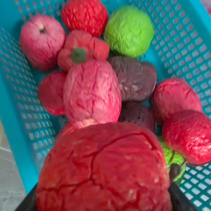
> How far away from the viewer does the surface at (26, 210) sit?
7.8 cm
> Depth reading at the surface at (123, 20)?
25.3 cm
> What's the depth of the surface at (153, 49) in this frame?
31.9 cm
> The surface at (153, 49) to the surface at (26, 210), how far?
29.9 cm
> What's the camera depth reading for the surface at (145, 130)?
8.9 cm
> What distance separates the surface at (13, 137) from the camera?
17.9 cm
